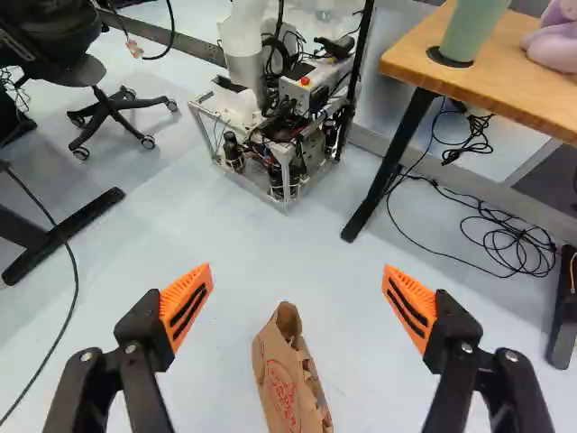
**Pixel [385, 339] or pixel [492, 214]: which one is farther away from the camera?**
pixel [492, 214]

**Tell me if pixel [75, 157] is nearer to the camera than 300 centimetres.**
yes

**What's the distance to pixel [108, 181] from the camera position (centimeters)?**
118.5 centimetres

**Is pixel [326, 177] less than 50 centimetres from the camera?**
no

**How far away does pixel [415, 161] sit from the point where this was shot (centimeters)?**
113.9 centimetres

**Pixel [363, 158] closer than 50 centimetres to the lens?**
no

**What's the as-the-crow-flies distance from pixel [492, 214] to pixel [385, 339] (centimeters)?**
84.3 centimetres

